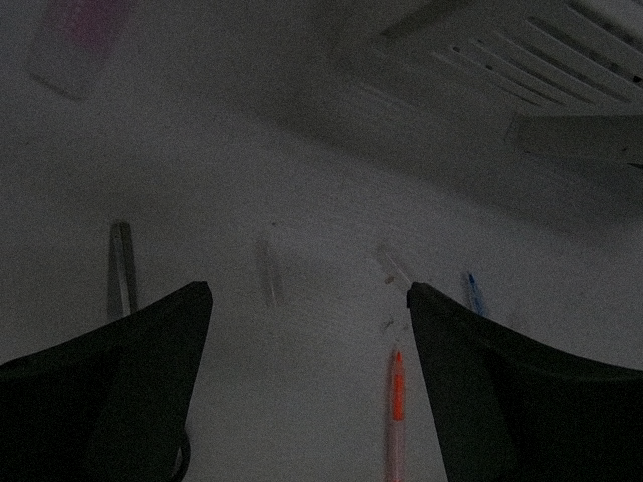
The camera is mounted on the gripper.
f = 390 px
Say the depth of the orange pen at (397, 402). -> 23.7 cm
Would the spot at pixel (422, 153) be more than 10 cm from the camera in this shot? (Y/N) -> Y
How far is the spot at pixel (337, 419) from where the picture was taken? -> 23.9 cm
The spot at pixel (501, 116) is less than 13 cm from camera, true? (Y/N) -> N
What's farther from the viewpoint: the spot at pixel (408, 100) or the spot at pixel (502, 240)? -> the spot at pixel (502, 240)
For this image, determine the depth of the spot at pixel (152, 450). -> 9.9 cm
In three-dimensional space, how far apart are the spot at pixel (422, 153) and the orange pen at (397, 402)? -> 14.7 cm
